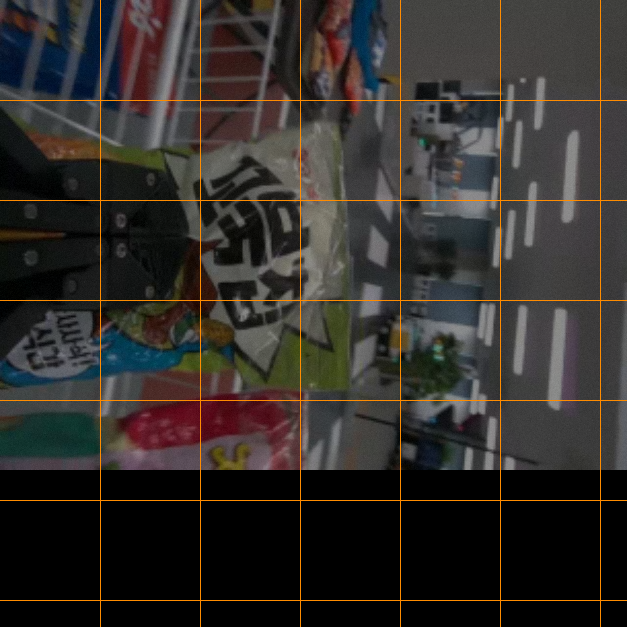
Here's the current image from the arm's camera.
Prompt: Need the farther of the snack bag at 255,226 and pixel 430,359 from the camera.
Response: pixel 430,359

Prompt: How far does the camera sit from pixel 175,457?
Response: 0.22 meters

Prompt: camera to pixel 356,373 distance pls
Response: 5.56 meters

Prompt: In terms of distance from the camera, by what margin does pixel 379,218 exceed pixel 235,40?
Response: 3.78 meters

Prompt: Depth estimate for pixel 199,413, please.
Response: 0.25 meters

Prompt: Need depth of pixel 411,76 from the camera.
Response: 2.16 meters

